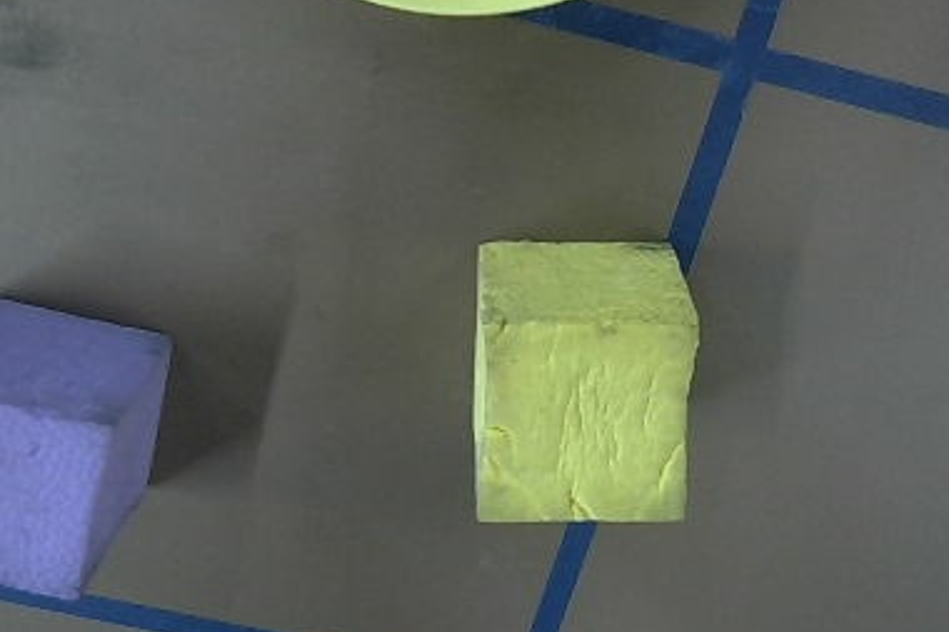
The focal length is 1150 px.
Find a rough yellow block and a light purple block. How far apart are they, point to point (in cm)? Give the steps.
Rough yellow block: pixel (588, 325), depth ≈ 30.0 cm
Light purple block: pixel (26, 420), depth ≈ 30.5 cm
Offset in the image plane ≈ 15.0 cm
Depth offset = 30.5 - 30.0 = 0.5 cm
Straight-line distance = √(offset in the image plane² + depth offset²) = √(15.0² + 0.5²) = 15.0 cm
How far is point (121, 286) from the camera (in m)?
0.358
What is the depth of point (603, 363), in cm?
30.4
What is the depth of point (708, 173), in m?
0.347
